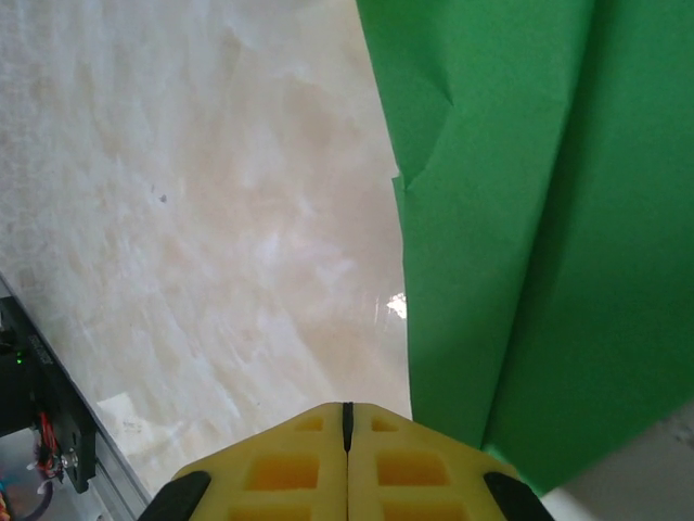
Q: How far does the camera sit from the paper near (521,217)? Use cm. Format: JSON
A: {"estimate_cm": 8.0}
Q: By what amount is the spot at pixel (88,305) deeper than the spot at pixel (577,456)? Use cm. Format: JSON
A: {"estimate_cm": 18.3}
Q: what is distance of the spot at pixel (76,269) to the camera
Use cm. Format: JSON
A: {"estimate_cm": 27.0}
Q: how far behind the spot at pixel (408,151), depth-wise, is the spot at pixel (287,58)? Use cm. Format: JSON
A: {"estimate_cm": 2.6}
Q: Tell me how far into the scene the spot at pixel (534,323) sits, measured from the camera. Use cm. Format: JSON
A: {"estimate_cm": 8.3}
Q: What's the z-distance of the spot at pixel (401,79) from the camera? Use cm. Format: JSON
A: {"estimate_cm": 9.2}
